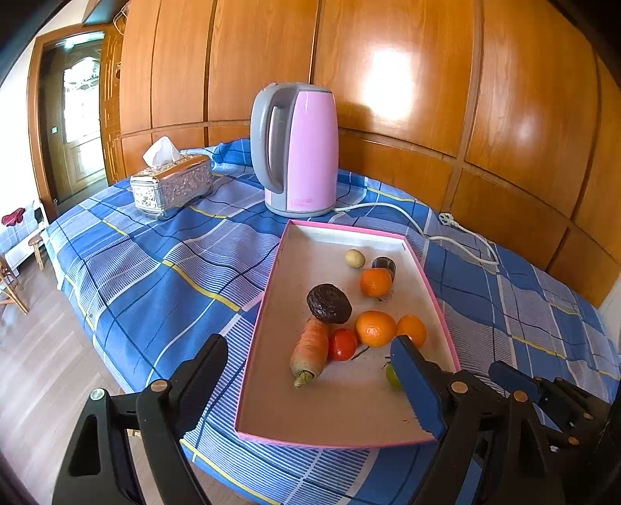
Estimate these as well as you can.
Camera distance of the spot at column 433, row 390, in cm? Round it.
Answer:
7 cm
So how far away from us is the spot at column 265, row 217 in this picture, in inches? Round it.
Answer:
17 in
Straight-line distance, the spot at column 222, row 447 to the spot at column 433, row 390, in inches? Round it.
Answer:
7 in
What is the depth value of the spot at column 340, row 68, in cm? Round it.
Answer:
42 cm
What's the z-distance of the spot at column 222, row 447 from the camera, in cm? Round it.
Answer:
15 cm
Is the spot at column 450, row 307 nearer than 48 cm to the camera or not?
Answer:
yep
